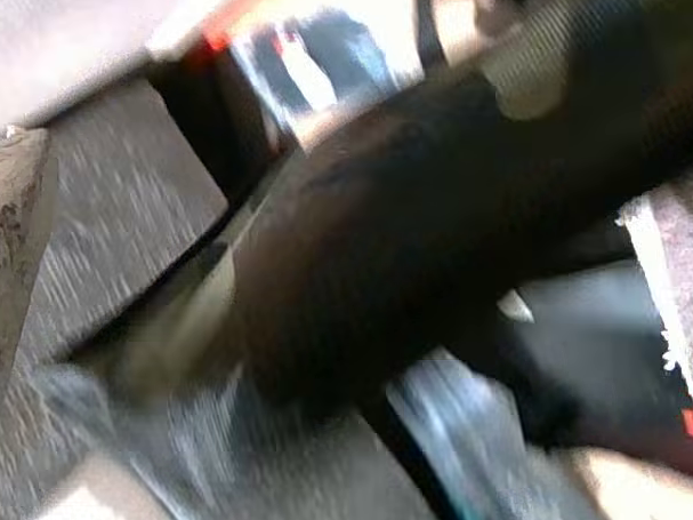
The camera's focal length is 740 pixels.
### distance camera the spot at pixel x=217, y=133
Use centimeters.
73.7cm

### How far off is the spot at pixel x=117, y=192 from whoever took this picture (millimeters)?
651mm

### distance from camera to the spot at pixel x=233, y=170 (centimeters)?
74.4cm

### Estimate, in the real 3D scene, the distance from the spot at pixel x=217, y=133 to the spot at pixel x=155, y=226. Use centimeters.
12.6cm

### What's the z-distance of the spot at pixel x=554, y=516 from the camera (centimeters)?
76.9cm

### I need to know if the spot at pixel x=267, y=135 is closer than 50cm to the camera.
No

